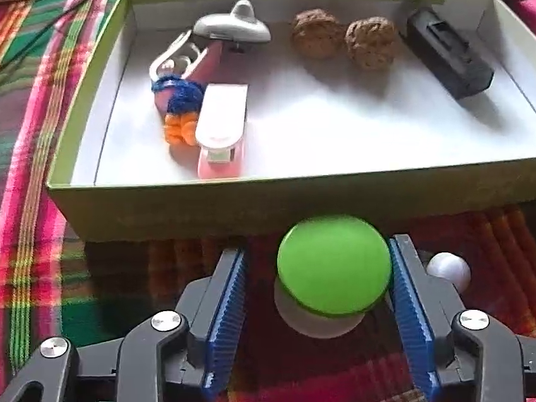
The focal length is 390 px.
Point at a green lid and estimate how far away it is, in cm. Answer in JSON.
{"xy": [333, 265], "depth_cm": 10.5}
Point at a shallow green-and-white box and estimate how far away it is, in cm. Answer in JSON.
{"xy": [319, 203], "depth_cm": 12.8}
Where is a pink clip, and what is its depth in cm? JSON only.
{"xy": [222, 129], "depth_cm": 14.0}
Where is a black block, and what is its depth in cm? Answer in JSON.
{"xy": [452, 54], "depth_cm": 20.5}
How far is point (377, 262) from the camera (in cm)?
10.6
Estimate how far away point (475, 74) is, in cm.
19.7
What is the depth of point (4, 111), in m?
0.166
